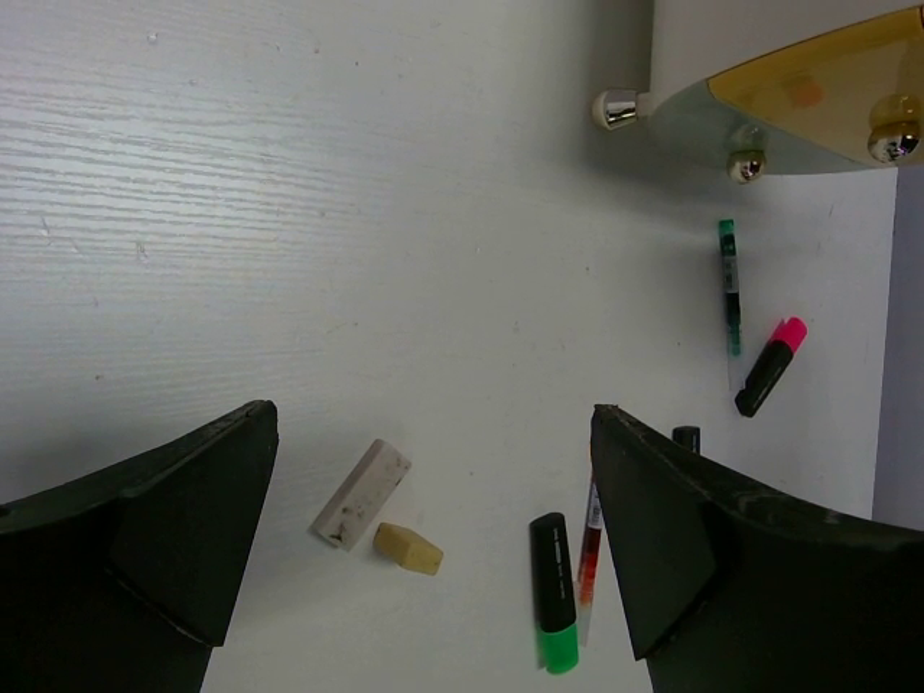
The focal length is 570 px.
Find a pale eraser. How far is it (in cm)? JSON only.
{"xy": [361, 497], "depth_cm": 28.3}
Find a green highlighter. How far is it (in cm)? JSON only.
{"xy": [553, 588], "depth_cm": 36.0}
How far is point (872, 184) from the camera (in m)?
0.607
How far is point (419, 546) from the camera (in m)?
0.277
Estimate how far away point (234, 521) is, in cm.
12.2
